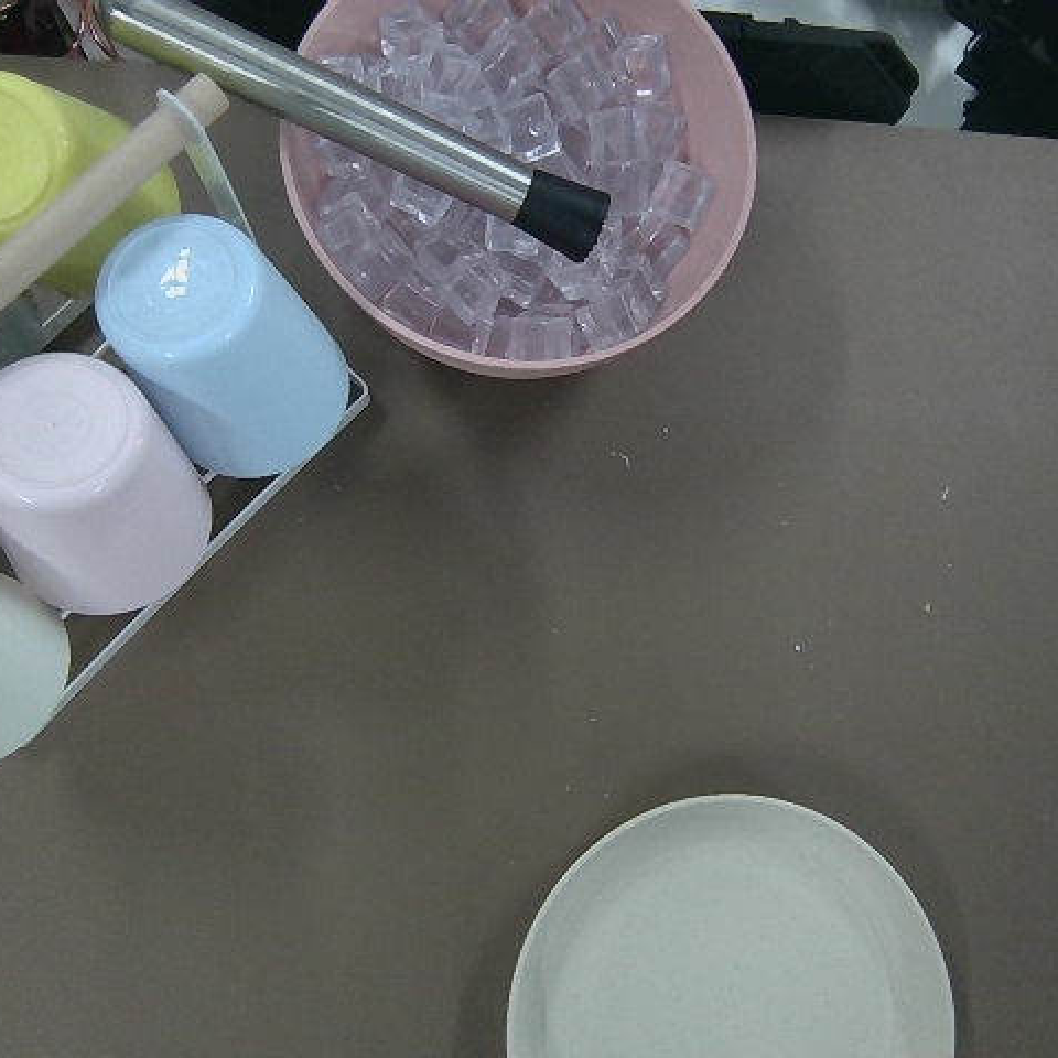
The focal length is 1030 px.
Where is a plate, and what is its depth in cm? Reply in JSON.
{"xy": [732, 926], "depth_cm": 47.1}
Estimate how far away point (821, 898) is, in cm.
47.6
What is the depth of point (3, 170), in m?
0.333
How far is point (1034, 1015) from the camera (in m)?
0.484
